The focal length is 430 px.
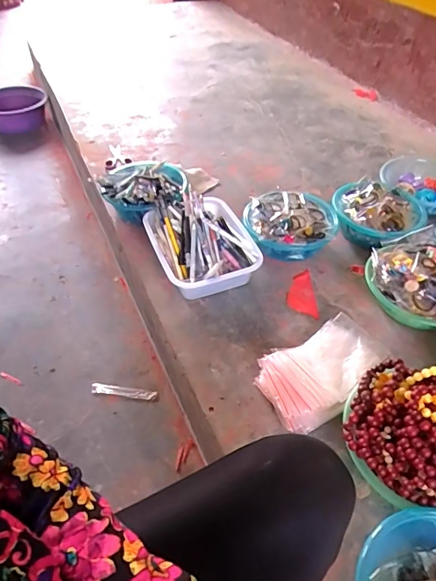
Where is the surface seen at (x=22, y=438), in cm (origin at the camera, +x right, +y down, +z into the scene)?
(-16.1, 12.2, 35.6)

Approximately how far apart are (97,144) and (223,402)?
107.6 centimetres

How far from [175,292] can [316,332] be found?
32.6 centimetres

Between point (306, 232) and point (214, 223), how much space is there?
208 mm

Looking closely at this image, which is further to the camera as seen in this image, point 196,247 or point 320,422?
point 196,247

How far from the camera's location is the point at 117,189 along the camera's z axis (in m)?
1.116

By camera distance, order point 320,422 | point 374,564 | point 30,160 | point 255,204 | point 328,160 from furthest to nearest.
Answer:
point 30,160 → point 328,160 → point 255,204 → point 320,422 → point 374,564

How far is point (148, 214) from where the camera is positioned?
41.55 inches

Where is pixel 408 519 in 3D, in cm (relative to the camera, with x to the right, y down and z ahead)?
(25.5, 30.6, 57.7)

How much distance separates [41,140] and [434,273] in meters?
1.636

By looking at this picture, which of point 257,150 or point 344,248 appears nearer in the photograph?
point 344,248

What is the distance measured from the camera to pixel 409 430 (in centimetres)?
61.0

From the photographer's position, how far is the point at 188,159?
53.38 inches

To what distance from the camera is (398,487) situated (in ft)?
1.980

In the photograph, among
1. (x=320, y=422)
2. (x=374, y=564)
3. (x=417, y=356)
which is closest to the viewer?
(x=374, y=564)

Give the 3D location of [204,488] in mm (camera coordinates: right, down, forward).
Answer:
(-14, 210, 458)

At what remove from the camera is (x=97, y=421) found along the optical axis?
3.129 feet

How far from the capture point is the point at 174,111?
1596mm

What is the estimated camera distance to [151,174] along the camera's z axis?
1.145 meters

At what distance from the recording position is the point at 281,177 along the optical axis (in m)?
1.309

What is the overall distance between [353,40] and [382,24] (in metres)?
0.163

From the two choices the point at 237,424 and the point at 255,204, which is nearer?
the point at 237,424

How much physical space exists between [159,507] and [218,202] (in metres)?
0.780
